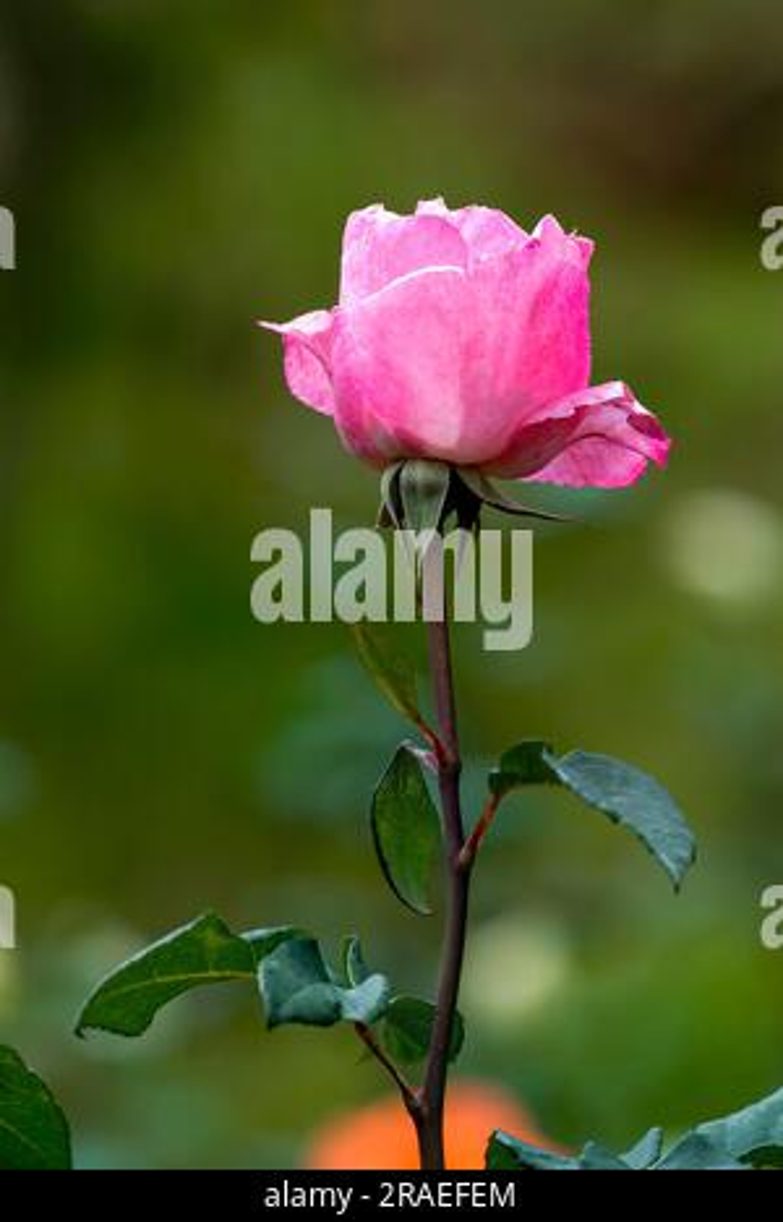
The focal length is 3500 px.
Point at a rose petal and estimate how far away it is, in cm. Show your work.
Pixel: (528, 332)
Edge pixels: (499, 453), (546, 238)
Apparent size = sqrt((546 - 499)^2 + (453 - 238)^2) = 220 px
Physical size ≈ 4.6 cm
Depth = focal length * physical size / apparent size = 3500 * 4.6 / 220 = 73.2 cm
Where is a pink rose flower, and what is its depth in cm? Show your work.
Pixel: (471, 351)
Edge pixels: (340, 293), (669, 445)
Apparent size = sqrt((669 - 340)^2 + (445 - 293)^2) = 362 px
Physical size ≈ 7.6 cm
Depth = focal length * physical size / apparent size = 3500 * 7.6 / 362 = 73.5 cm
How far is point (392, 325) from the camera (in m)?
0.724
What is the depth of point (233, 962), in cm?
70.4
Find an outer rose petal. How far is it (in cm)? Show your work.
Pixel: (408, 372)
Edge pixels: (403, 455), (416, 272)
Apparent size = sqrt((416 - 403)^2 + (455 - 272)^2) = 183 px
Physical size ≈ 3.8 cm
Depth = focal length * physical size / apparent size = 3500 * 3.8 / 183 = 72.7 cm
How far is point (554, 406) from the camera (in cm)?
73.6
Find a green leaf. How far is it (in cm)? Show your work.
Pixel: (176, 972)
Edge pixels: (76, 1024), (291, 928)
Apparent size = sqrt((291 - 76)^2 + (1024 - 928)^2) = 235 px
Physical size ≈ 4.7 cm
Depth = focal length * physical size / apparent size = 3500 * 4.7 / 235 = 70.0 cm
